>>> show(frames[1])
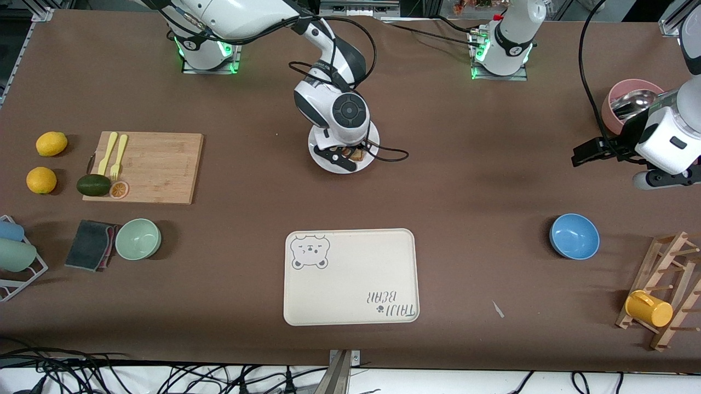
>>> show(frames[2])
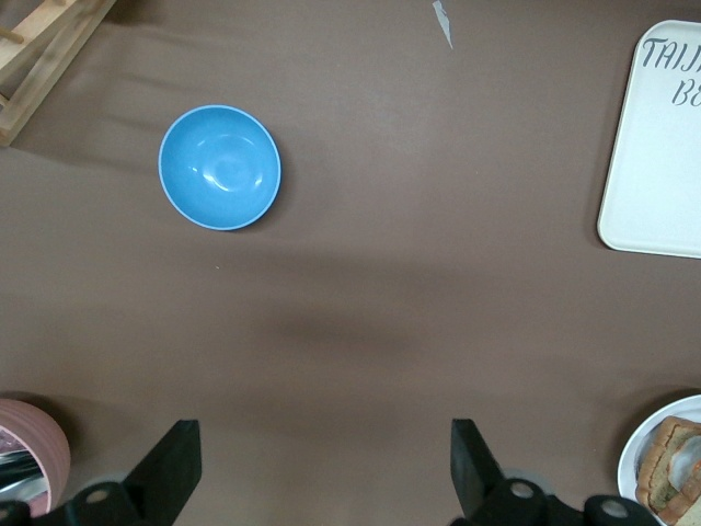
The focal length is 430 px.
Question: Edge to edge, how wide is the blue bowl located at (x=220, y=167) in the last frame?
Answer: About 13.5 cm.

